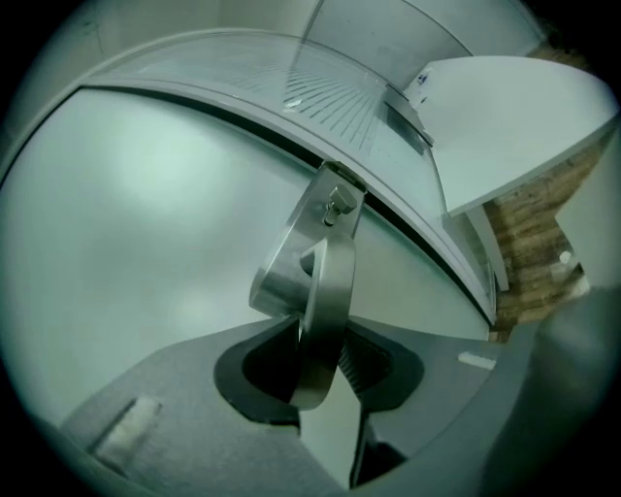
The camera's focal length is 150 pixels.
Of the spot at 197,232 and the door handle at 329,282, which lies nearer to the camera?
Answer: the door handle at 329,282
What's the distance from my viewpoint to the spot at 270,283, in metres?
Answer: 0.118 metres
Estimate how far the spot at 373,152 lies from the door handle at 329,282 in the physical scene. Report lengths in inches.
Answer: 11.4 inches
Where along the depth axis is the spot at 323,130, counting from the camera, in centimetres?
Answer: 16.8 centimetres
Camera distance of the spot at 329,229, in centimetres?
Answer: 13.9 centimetres
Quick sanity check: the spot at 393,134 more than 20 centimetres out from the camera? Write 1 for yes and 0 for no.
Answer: 1
